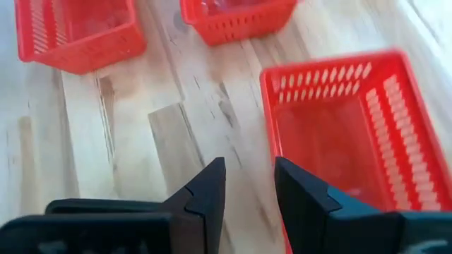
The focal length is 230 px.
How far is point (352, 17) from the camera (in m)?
0.25
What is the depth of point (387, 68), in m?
0.19
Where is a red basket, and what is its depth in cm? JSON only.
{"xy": [106, 41], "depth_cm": 22.5}
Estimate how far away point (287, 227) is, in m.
0.09
